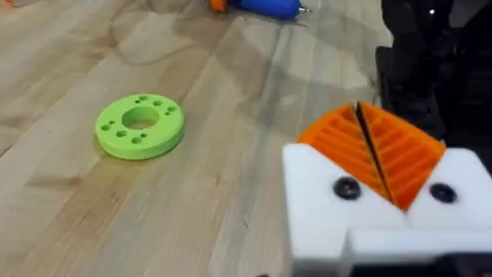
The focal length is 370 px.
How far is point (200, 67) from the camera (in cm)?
50.5
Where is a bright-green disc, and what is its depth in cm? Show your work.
Position in the image: (140, 122)
Edges: (96, 126), (183, 126)
Span in pixels = 183 - 96 = 87 px
Real span ≈ 8.6 cm
Depth = focal length × real span / span in pixels = 370 × 8.6 / 87 = 36.6 cm
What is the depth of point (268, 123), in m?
0.425
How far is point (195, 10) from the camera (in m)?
0.648
